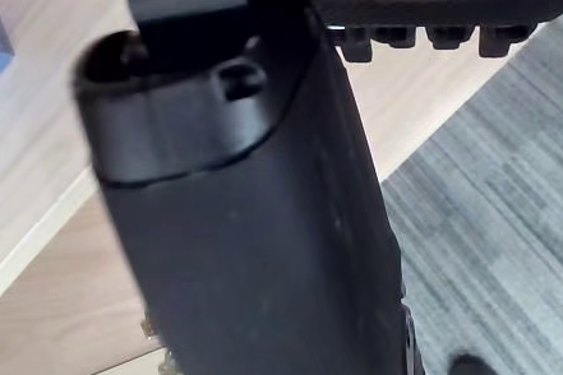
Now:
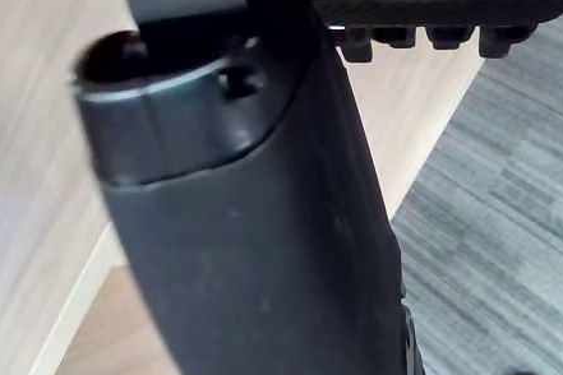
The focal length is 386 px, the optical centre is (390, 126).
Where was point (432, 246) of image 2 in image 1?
[415, 217]
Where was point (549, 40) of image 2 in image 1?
out of view
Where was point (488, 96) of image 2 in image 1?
[511, 89]
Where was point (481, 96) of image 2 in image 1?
[505, 86]
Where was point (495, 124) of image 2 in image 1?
[510, 118]
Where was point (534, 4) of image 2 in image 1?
on the gripper
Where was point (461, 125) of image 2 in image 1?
[476, 111]
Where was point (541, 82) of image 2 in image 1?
out of view
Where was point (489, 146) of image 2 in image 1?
[498, 137]
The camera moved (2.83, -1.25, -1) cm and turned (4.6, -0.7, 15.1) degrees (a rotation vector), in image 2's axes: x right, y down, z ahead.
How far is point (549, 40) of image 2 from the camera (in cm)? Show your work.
In image 1: out of view, so can't triangulate
Estimated depth ≈ 67.7 cm
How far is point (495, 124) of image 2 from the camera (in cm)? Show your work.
In image 1: (510, 118)
Lens distortion: small
With the camera's turn undone = (510, 118) rotated by (-4.6, 0.7, -15.1) degrees = (513, 117)
Disparity in x = 513 − 495 = 18 px
Pixels from centre = 513 − 390 = 123 px
Depth = (focal length × move right − pixels from centre × move ahead) ÷ disparity = (386 × 2.83 − 123 × (-1)) ÷ 18 = (1092.38 − (-123)) ÷ 18 = 1215.38 ÷ 18 = 67.5 cm
